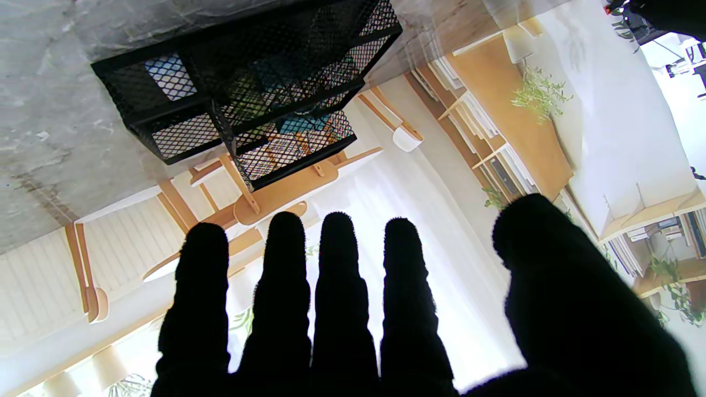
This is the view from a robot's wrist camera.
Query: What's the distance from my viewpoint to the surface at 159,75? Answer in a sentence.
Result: It's 182 mm away.
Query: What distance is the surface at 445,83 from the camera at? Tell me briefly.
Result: About 595 mm.
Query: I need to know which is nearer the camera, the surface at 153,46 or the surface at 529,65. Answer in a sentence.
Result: It's the surface at 153,46.
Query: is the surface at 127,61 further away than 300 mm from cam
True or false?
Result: false
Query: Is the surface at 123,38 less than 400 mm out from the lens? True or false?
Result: true
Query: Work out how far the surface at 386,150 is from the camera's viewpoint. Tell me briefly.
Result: Around 534 mm.
